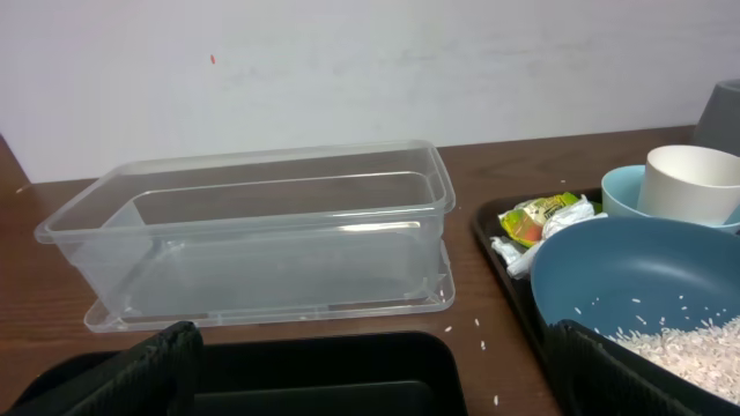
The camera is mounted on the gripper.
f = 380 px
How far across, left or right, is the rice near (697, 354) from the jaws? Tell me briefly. 22.3cm to the right, approximately.
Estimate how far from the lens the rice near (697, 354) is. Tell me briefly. 25.5cm from the camera.
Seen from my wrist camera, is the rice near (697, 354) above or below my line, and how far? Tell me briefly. 12.9cm down in the tool frame.
